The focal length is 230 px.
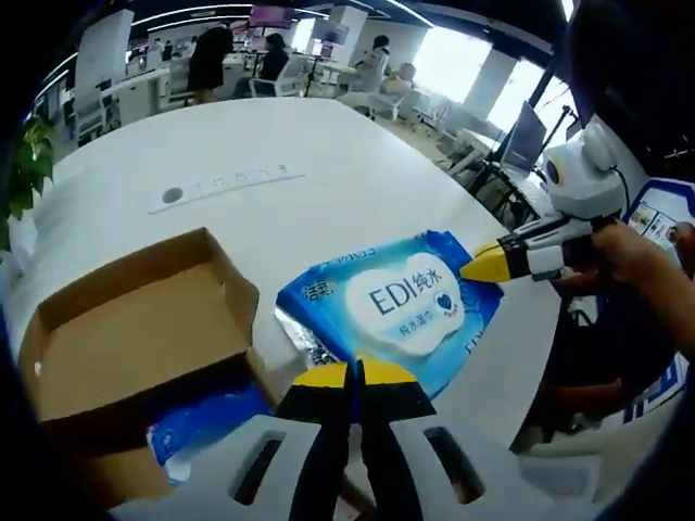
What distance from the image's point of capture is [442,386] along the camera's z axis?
12.7 centimetres

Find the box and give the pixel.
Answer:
(128,342)

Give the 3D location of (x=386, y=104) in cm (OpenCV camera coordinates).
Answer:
(35.0, -178.7, 221.7)

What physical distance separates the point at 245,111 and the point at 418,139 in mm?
3470

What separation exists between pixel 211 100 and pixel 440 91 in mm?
4222

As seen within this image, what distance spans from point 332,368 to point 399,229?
30.6 cm

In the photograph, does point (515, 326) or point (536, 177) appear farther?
point (536, 177)

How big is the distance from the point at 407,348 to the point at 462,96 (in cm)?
510.9

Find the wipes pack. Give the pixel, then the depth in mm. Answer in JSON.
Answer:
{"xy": [393, 315], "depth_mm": 144}

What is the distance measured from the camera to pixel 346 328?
129 mm

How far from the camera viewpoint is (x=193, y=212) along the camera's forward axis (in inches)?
10.78

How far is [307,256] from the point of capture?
28.9cm

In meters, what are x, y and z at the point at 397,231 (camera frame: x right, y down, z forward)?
(0.070, -0.044, 0.375)

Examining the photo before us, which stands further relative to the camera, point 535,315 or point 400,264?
point 535,315

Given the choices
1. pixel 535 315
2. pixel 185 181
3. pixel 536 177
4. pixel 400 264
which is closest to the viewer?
pixel 400 264

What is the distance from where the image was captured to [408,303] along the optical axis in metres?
0.154

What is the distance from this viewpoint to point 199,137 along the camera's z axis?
1.329 feet

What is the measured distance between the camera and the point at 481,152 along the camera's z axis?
5.537 ft

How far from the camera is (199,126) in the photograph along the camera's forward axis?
440mm
